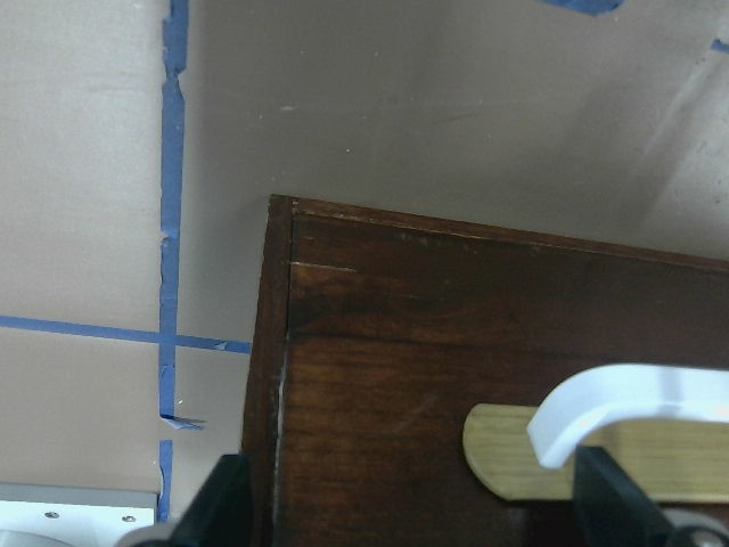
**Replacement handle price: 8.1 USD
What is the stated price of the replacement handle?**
The stated price of the replacement handle is 8.1 USD.

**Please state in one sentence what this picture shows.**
The picture shows a dark brown wooden object with a white handle mounted on a lighter wooden piece, resting on a greyish-brown surface marked with blue tape.

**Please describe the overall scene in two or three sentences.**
A dark wooden panel or box with a raised edge lies on a greyish-brown surface crossed by strips of blue tape. A white curved handle is attached to a pale wooden piece with a rounded end on top of it. Dark gripper fingers are visible at the bottom of the view, and part of a white object with screws appears in the lower left corner.

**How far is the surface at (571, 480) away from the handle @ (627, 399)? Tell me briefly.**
The surface at (571, 480) and the handle @ (627, 399) are 3.5 cm apart.

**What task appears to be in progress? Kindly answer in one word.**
Grasping

